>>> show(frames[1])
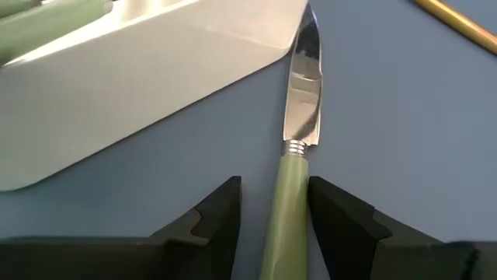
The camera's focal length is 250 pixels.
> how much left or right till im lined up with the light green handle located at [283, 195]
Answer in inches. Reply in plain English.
Maybe 0.1 in to the right.
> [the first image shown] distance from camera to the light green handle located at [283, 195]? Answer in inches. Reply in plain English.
About 3.9 in.
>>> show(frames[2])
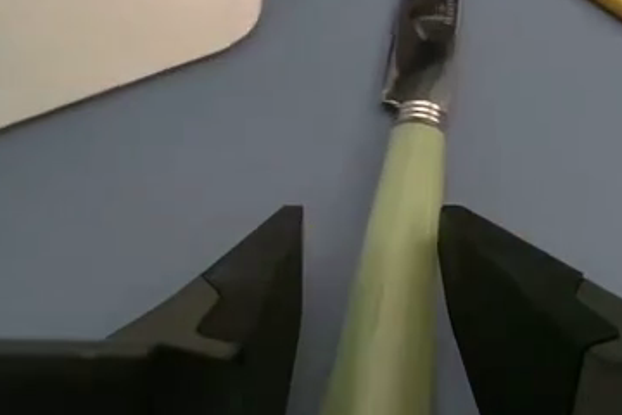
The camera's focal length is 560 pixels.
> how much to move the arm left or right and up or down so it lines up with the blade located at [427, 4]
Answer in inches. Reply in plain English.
The offset is 0.9 in to the right and 1.3 in up.
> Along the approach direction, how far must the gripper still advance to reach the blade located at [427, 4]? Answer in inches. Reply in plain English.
The blade located at [427, 4]: 3.0 in.
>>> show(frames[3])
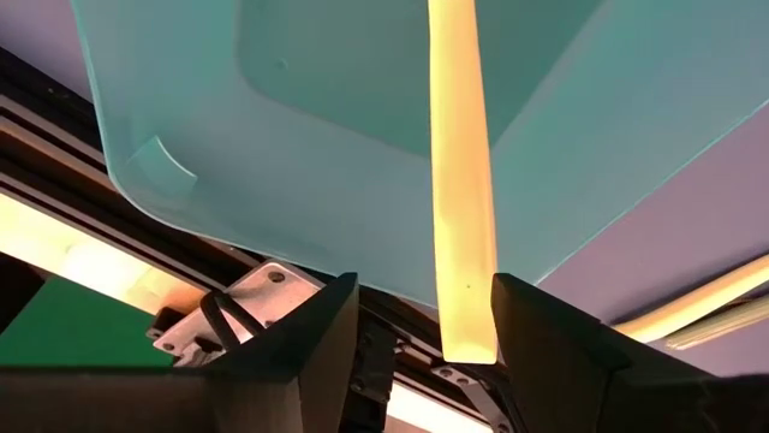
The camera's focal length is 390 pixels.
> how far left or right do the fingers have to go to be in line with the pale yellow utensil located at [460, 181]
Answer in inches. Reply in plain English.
0.4 in to the right to line up with the pale yellow utensil located at [460, 181].
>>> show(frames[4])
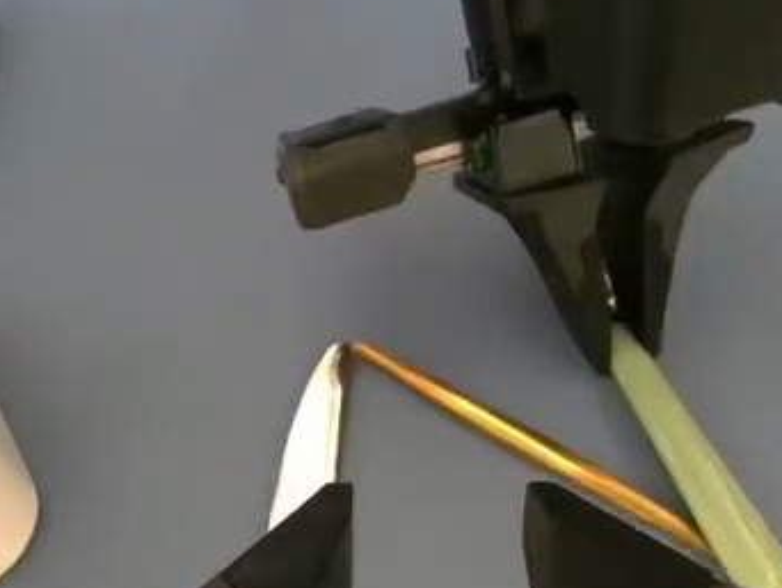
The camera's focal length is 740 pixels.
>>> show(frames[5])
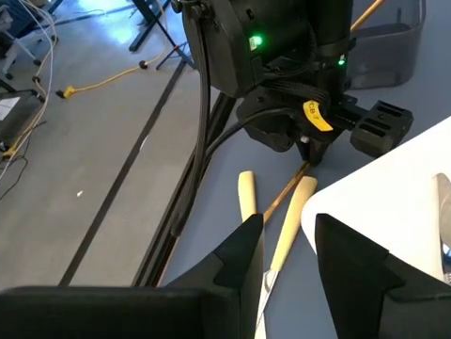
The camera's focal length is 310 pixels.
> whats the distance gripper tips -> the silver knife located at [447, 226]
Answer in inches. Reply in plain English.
I estimate 8.8 in.
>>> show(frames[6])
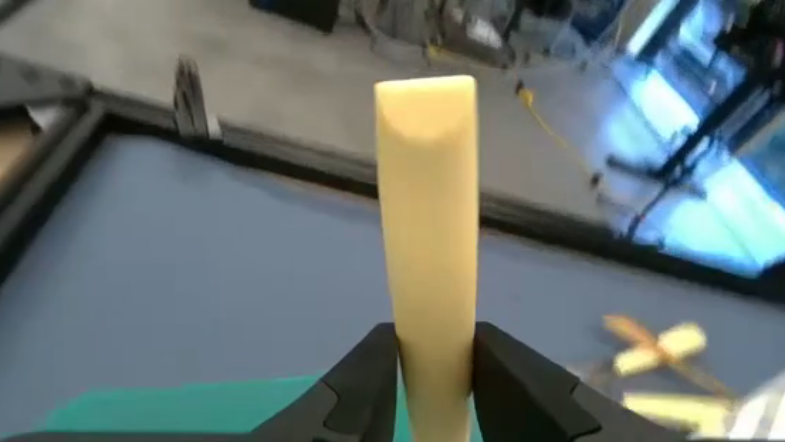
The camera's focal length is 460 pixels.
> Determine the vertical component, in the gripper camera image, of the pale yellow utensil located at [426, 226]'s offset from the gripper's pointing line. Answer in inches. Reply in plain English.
1.3 in up.
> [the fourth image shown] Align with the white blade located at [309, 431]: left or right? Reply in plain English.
Left!
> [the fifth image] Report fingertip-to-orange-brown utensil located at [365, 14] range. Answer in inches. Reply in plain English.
It measures 14.8 in.
